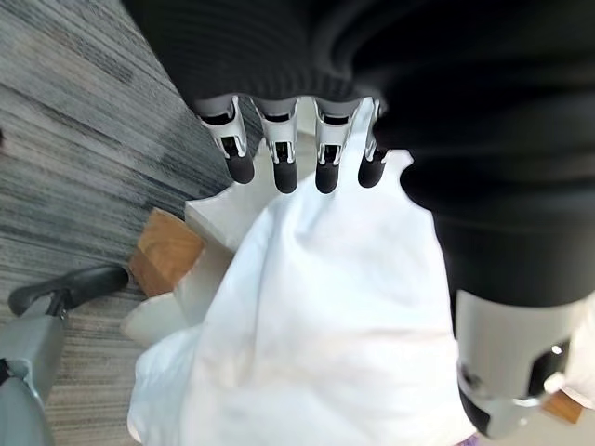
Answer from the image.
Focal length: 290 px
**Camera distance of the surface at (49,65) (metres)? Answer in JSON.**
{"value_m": 0.477}

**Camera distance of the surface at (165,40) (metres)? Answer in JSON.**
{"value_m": 0.061}

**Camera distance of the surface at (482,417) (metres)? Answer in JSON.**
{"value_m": 0.079}

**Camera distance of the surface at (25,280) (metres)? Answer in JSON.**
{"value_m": 0.522}

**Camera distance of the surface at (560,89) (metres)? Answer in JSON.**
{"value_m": 0.042}

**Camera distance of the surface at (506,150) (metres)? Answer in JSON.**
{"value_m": 0.047}

